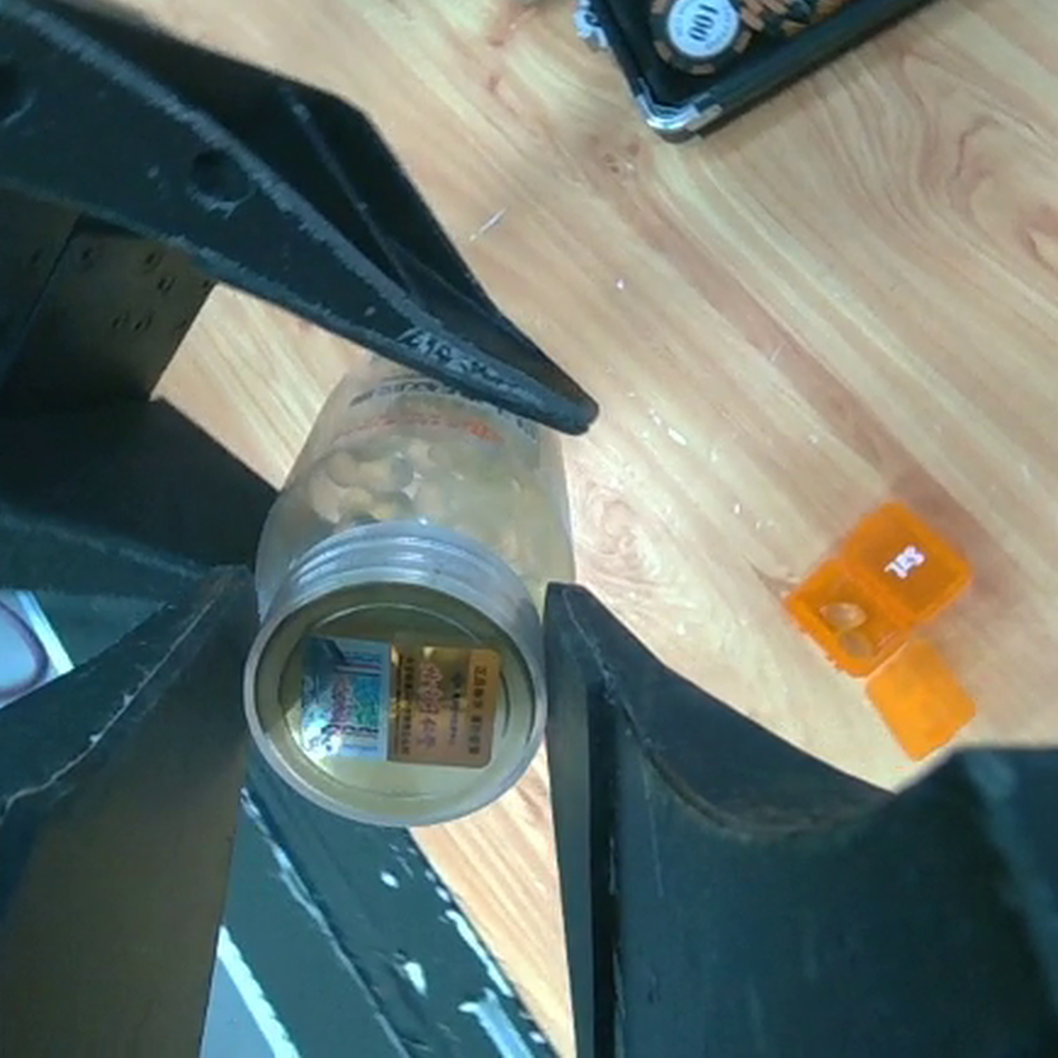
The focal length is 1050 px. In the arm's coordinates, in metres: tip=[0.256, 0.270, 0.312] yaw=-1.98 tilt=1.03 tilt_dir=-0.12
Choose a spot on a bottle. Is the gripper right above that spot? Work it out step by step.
Bottle: pixel (417, 529)
Where the gripper would land: (758, 567)
Gap right in the image ~ 0.008 m (as if seen from straight overhead; perspective puts the point's pixel left of the landing spot)
Gap up in the image ~ 0.009 m
Image right, in the arm's axes = (cos(yaw), sin(yaw)) = (cos(-1.98), sin(-1.98)) = (-0.398, -0.917)
Image up, in the arm's axes = (-sin(yaw), cos(yaw)) = (0.917, -0.398)
Move = gap right * image right + gap up * image up = 0.008 * (-0.398, -0.917) + 0.009 * (0.917, -0.398) = (0.005, -0.011) m
Target = tip + move = (0.256, 0.270) + (0.005, -0.011) = (0.261, 0.259) m
Length of the move = sqrt(0.005**2 + (-0.011)**2) = 0.012 m
Lined up (within 0.02 m)? 0.012 < 0.02, so yes
